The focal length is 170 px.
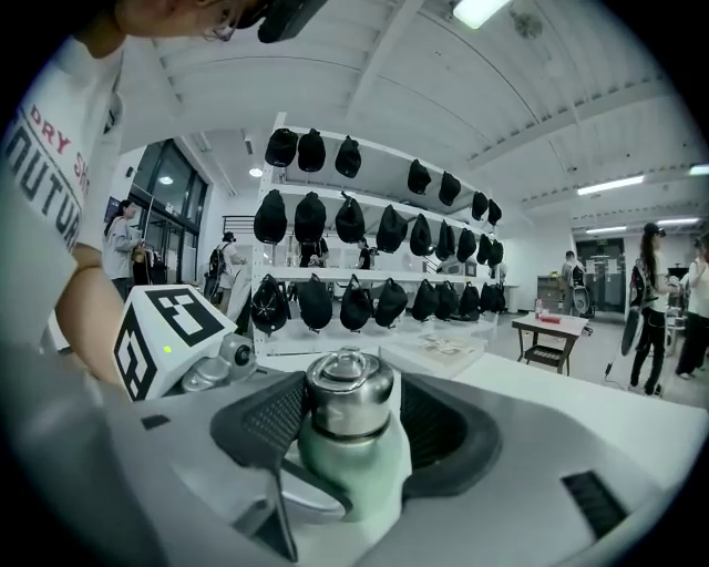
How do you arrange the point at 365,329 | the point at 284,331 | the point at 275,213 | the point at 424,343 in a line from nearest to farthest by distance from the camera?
the point at 424,343
the point at 275,213
the point at 284,331
the point at 365,329

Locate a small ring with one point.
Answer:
(346, 358)

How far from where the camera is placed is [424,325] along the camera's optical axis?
1.233m

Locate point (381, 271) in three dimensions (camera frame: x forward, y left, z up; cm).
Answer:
(91.2, -14.8, 10.3)

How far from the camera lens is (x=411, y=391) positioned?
3.43 inches

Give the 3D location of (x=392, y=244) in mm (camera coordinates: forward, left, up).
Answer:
(881, -206, 252)

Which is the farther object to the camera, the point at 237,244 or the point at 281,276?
the point at 237,244

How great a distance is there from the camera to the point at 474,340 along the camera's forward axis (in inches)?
16.12

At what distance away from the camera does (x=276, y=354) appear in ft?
2.431

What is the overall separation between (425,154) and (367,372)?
281.3 centimetres

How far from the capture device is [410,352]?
36.0 cm

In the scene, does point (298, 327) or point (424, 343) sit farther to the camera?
point (298, 327)

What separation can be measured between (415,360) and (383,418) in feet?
0.834

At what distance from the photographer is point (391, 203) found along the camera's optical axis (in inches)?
35.84

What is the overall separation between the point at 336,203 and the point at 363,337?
30.11 inches

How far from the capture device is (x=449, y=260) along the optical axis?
59.28 inches

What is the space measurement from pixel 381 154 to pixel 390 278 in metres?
0.837

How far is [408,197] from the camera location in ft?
5.017
